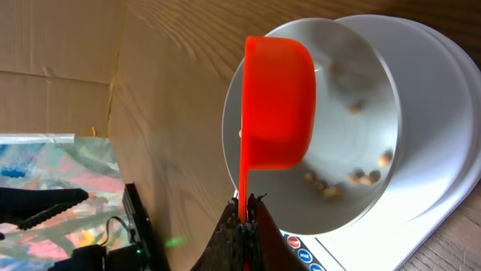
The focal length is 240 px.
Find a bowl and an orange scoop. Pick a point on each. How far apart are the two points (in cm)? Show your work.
Bowl: at (356, 134), depth ≈ 14.9 cm
Orange scoop: at (279, 76), depth ≈ 9.3 cm
Offset across the image ≈ 6.1 cm
Depth offset = 14.9 - 9.3 = 5.6 cm
Straight-line distance = sqrt(offset across the image^2 + depth offset^2) = sqrt(6.1^2 + 5.6^2) = 8.3 cm
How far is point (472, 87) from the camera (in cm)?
11.7
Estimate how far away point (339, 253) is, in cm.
17.7
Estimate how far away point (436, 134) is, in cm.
12.0
